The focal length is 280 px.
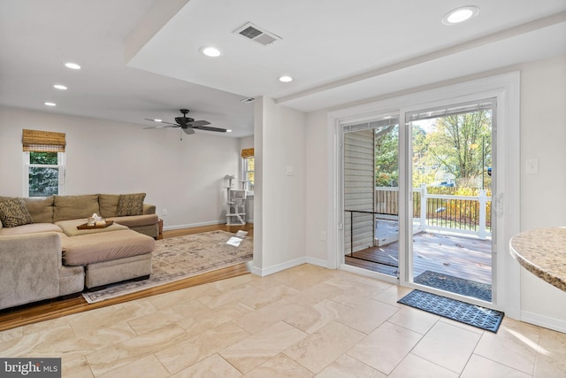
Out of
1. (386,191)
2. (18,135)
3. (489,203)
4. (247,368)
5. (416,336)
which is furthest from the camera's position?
(18,135)

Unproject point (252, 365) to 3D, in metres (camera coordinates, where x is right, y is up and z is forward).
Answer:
(-0.19, -1.12, 1.78)

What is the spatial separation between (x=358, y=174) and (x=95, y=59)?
10.8ft

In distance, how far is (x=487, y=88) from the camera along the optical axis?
2500 mm

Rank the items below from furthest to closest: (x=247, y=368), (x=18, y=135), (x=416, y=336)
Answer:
(x=18, y=135), (x=416, y=336), (x=247, y=368)

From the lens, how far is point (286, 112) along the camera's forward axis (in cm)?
376

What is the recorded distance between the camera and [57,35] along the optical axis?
2439 mm

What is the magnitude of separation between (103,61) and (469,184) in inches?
157

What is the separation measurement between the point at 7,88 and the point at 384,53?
194 inches

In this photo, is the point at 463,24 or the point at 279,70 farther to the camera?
the point at 279,70

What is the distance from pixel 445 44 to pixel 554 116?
104cm

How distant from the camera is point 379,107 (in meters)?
3.26

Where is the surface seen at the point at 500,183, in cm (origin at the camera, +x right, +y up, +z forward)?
(192, 5, 244)

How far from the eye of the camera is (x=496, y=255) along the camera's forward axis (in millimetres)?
2502

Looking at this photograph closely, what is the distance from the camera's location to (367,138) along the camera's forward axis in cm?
355

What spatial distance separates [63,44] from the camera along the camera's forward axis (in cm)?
260

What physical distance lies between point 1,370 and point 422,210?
3697mm

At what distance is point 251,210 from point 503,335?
6269mm

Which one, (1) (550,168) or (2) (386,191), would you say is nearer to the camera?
(1) (550,168)

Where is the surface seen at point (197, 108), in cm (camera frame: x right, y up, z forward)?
(-153, 144, 498)

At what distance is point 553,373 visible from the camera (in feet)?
5.52

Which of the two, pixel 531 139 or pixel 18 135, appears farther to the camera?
pixel 18 135

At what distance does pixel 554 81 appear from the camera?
7.22ft
